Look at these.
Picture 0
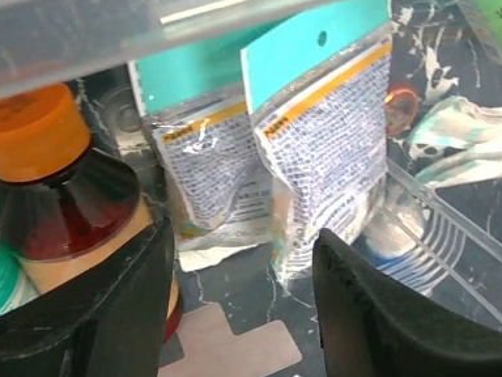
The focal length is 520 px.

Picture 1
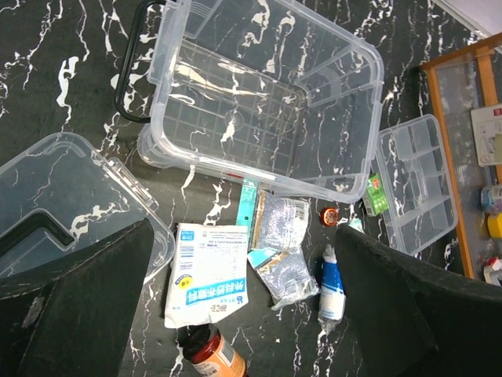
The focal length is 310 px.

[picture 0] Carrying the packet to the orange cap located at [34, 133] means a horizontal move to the left in the frame.
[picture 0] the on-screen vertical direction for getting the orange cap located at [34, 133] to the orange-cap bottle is down
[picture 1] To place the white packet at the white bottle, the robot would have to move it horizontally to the right in the image.
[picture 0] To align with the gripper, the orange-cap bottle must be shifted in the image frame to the right.
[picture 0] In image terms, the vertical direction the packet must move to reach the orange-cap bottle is down.
